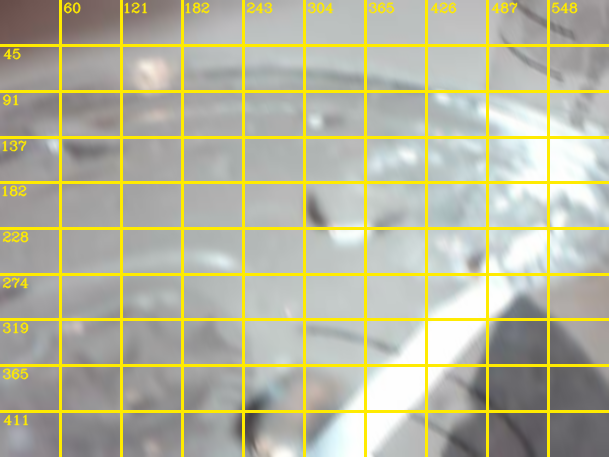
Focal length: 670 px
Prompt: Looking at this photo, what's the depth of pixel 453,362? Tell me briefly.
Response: The scene depth at pixel 453,362 is 200 mm.

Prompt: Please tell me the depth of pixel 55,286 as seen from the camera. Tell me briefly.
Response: Looking through the camera, pixel 55,286 is about 217 mm away.

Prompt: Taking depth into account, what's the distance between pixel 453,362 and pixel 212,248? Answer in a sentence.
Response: A straight line from pixel 453,362 to pixel 212,248 would be 95 mm long.

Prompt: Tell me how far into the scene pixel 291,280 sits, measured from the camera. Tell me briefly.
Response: The distance from the camera to pixel 291,280 is 230 mm.

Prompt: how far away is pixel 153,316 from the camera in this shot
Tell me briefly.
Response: In camera coordinates, pixel 153,316 has a depth of 209 mm.

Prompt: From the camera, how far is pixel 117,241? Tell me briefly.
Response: The camera is separated from pixel 117,241 by 239 mm.

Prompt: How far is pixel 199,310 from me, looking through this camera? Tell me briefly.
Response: The range from the camera to pixel 199,310 is 214 mm.

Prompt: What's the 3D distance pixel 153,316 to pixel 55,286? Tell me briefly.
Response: Pixel 153,316 and pixel 55,286 sit about 33 mm from each other.

